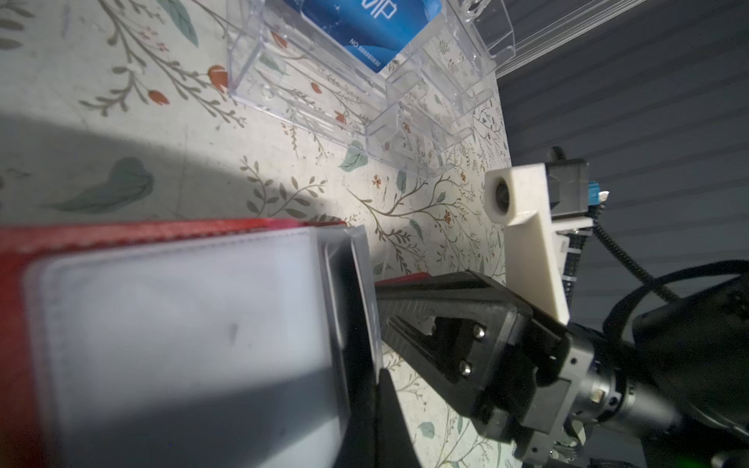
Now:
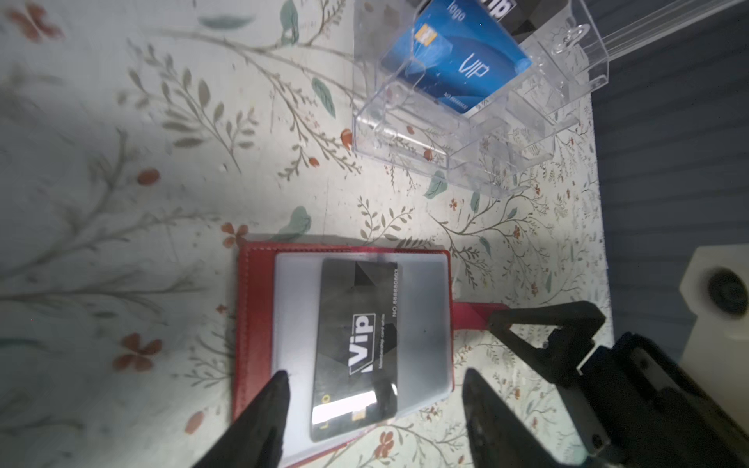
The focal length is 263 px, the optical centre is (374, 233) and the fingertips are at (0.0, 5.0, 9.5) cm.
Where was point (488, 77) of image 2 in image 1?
[397, 20]
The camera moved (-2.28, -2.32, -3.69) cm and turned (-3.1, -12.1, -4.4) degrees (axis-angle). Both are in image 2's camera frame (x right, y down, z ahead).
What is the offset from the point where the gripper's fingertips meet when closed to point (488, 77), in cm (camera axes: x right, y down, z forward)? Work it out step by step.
Match in image 1: (397, 20)
Lens distortion: small
Corrected for the turn = (397, 20) rotated by (3.1, 12.1, 4.4) degrees = (476, -12)
Disparity in y = -12 - 77 = -89 px
Pixels from centre = -12 - 233 = -245 px
Depth = (focal length * move down - pixels from centre * move ahead) / disparity = (263 * (-2.32) - (-245) * (-3.69)) / (-89) = (-610.16 - 904.05) / (-89) = -1514.21 / (-89) = 17.0 cm
Right of the camera ~ 7.4 cm
Down from the camera ~ -9.5 cm
Offset = (right, down, depth) - fingertips = (7.4, -9.5, 17.0) - (0.0, 5.0, 9.5) = (7.4, -14.5, 7.5) cm
Between the fingers? no
